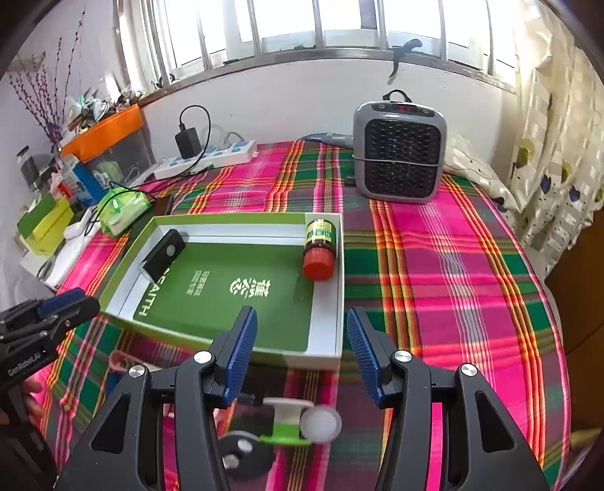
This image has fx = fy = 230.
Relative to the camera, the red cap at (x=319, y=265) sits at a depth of 20.0 cm.
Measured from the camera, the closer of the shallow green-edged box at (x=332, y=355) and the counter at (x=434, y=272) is the shallow green-edged box.
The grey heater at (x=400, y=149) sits 23.3 cm from the camera.
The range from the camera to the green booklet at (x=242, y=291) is 21.5 cm.
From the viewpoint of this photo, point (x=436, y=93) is 35.8 cm away.
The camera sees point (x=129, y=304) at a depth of 20.8 cm.
